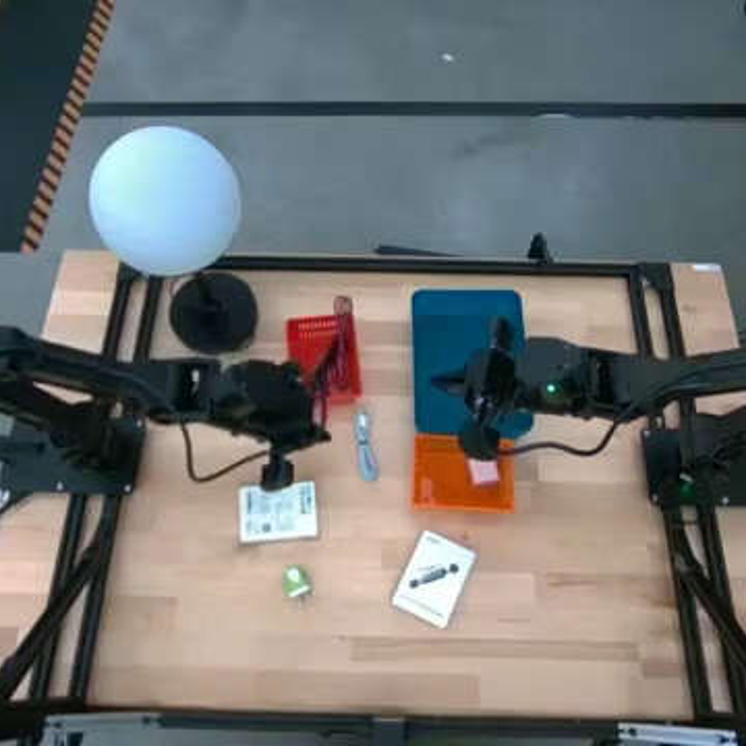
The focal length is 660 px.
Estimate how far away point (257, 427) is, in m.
0.869
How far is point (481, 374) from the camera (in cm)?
79.2
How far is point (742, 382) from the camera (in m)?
0.708
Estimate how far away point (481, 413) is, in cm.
84.5
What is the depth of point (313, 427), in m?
0.941
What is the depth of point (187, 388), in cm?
80.7
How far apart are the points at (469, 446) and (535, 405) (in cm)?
9.7
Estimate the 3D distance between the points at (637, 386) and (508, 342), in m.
0.180
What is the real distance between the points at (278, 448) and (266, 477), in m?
0.044
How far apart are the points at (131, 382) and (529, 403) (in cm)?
47.9
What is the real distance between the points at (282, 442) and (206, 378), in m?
0.146
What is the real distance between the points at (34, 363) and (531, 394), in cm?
57.0
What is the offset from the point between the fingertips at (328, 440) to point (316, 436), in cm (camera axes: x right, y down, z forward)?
-1.5, -0.9, -2.8
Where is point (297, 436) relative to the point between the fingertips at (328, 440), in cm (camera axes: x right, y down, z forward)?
-3.7, -1.2, -6.4
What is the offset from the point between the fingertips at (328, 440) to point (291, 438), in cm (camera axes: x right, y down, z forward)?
-4.5, -1.0, -7.2
